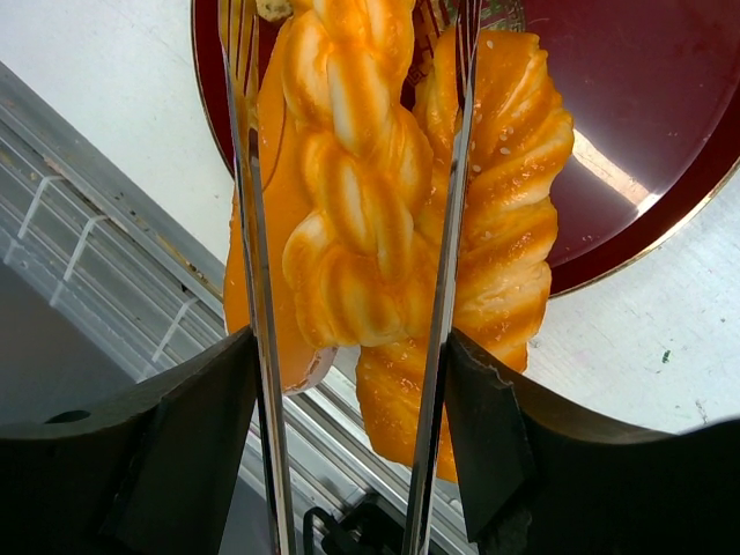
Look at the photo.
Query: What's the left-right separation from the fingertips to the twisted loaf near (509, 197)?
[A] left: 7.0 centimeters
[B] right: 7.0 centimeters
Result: B
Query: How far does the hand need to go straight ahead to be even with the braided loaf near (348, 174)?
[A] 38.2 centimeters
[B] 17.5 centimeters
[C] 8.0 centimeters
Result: C
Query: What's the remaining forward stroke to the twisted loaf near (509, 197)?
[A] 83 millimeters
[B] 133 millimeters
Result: A
